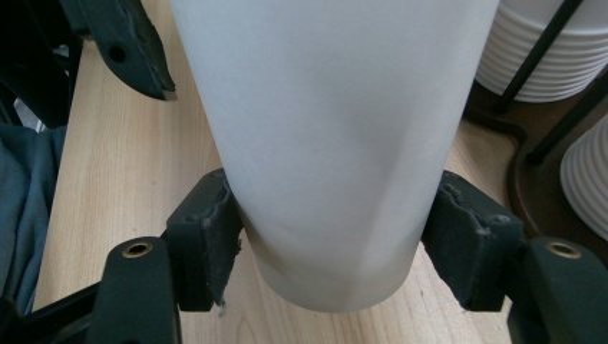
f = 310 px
Question: From the camera, how far is the cup at column 330, row 129? Tell me briefly.
Answer: Close to 5.4 cm.

Question: Relative to the camera, is the point at column 267, row 20 farther off than the point at column 233, row 194? (Y/N)
Answer: N

Question: What's the length of the vector from the point at column 233, row 194 to the cup at column 330, row 129? Tell me briefly.
Answer: 4.0 cm

Question: Estimate how far from the lens the point at column 438, row 301 is. Tell me briefly.
Answer: It's roughly 15.7 cm from the lens.

Question: Check: the point at column 323, row 301 nearer than 6.2 cm to camera? (Y/N)
Answer: N

Question: I need to know if the point at column 111, row 78 is closer than 63 cm to the camera. (Y/N)
Answer: Y

Question: Estimate the camera's range to the point at column 159, row 19. Tell me briefly.
Answer: Around 30.8 cm.

